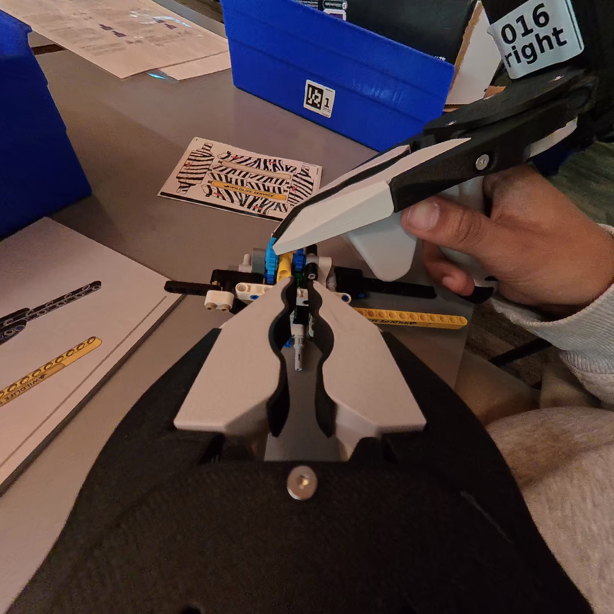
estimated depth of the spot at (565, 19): 11.0 cm
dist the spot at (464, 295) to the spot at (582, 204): 266.0 cm
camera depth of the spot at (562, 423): 17.4 cm
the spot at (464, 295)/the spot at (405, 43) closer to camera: the spot at (464, 295)
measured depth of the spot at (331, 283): 16.7 cm
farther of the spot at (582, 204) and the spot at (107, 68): the spot at (582, 204)
